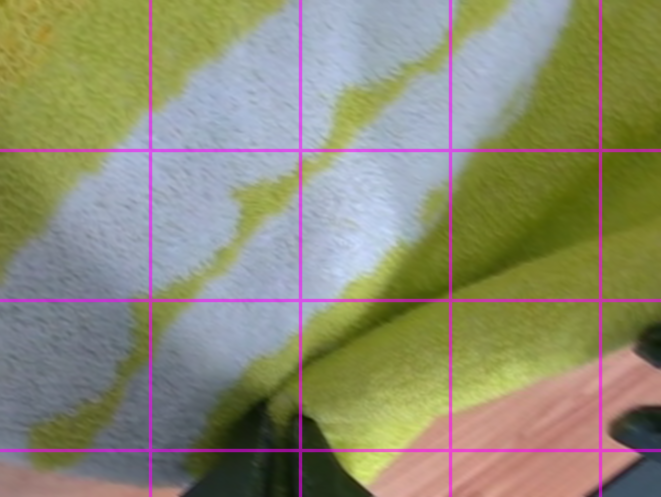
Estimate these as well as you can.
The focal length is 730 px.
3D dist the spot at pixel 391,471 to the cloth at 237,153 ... 120 mm.
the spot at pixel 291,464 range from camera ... 108 mm.
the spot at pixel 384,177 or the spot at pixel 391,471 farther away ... The spot at pixel 391,471.
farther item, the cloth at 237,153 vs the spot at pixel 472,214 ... The spot at pixel 472,214.
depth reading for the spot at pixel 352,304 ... 129 mm.
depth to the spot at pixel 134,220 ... 100 mm.
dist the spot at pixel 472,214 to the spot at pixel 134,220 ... 64 mm.
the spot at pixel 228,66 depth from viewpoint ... 99 mm.
